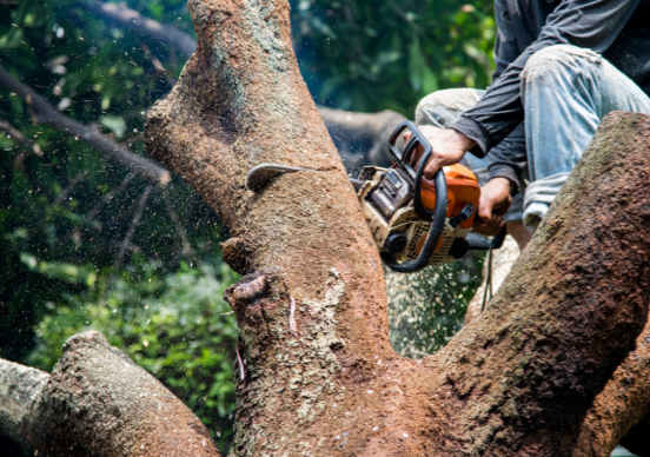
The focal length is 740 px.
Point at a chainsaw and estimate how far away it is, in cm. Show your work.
Position in the image: (411, 206)
Opposite edges: (260, 164), (503, 237)
Size in pixels = √((503 - 260)² + (237 - 164)²) = 254 px
True size ≈ 65.2 cm
Depth = focal length · true size / size in pixels = 740 · 65.2 / 254 = 190.0 cm
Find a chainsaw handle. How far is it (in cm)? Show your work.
Position in the image: (432, 231)
Opposite edges: (408, 272), (444, 173)
Size in pixels = √((444 - 408)² + (272 - 173)²) = 105 px
True size ≈ 26.0 cm
Depth = focal length · true size / size in pixels = 740 · 26.0 / 105 = 183.2 cm
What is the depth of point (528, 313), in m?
1.297
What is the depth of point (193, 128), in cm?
206.7
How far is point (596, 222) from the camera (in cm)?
126.3
